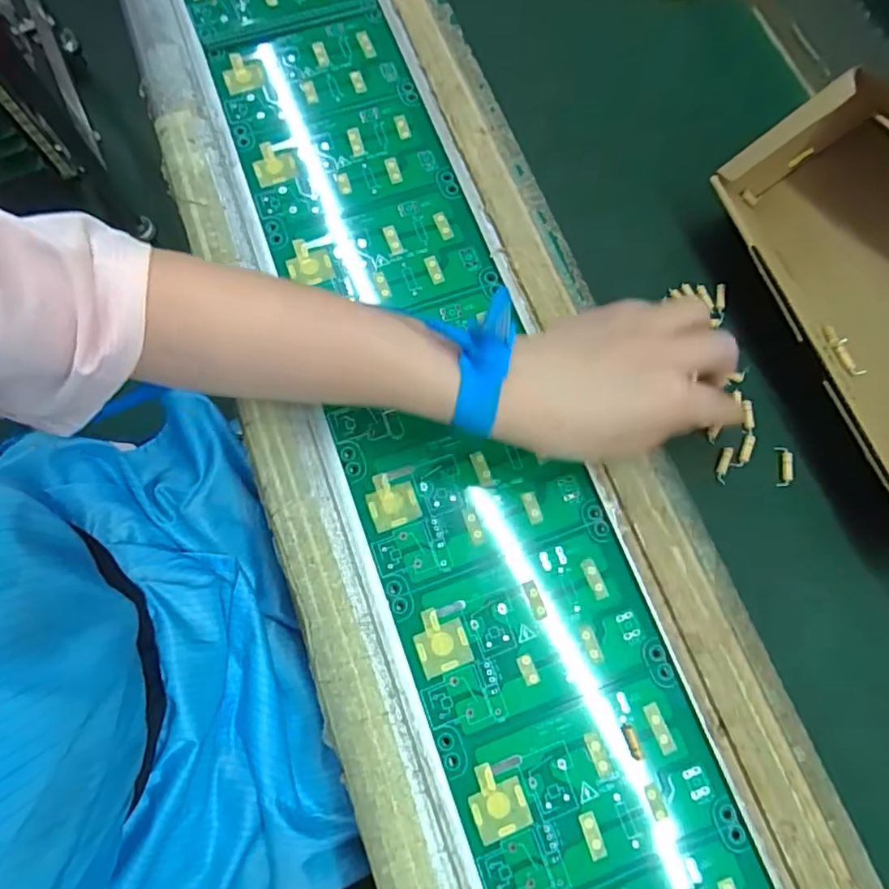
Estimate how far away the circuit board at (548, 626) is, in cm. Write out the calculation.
Edges: (397, 624), (656, 624)
True span ≈ 14.6 cm
Apparent span = 656 − 397 = 259 px
Focal length ≈ 570 px
Distance from the camera = focal length × true span ÷ apparent span = 570 × 14.6 ÷ 259 = 32.1 cm
